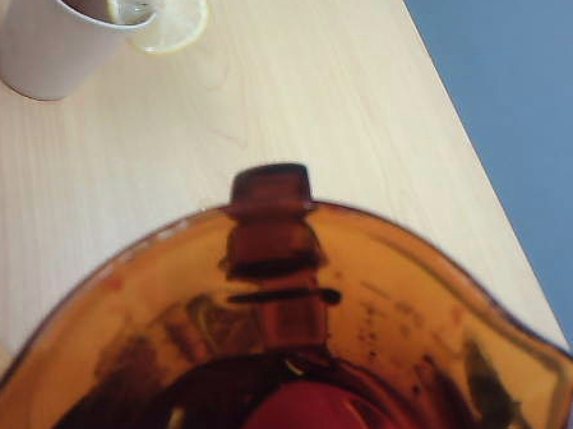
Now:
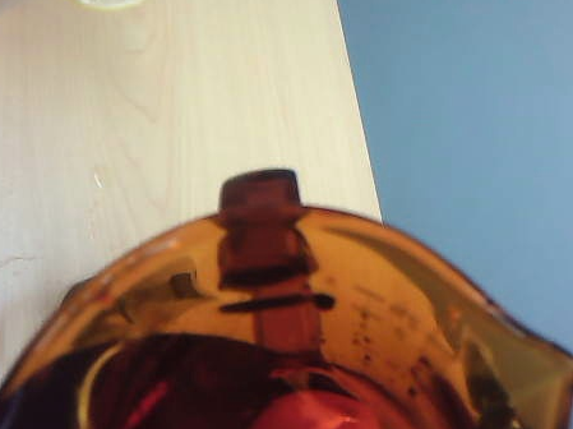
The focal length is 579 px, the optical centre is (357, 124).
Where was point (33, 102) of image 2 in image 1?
[131, 154]
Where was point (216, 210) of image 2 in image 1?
hidden
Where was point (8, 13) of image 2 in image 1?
[92, 80]
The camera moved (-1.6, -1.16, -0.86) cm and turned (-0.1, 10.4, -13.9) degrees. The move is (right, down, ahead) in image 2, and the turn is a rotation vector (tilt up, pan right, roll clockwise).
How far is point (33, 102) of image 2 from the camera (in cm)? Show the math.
Same point in image 1: (131, 154)
Lens distortion: small
Corrected for the turn = (131, 154) rotated by (0.1, -10.4, 13.9) degrees = (0, 82)
Shift in x = 0 - 33 = -33 px
Pixels from centre = 0 - 357 = -357 px
Depth = (focal length * move right - pixels from centre * move ahead) / shift = (579 * (-1.6) - (-357) * (-0.86)) / (-33) = (-926.4 - 307.02) / (-33) = -1233.42 / (-33) = 37.4 cm
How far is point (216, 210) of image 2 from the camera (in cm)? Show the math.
Same point in image 1: hidden, so can't triangulate
Estimated depth ≈ 47.8 cm
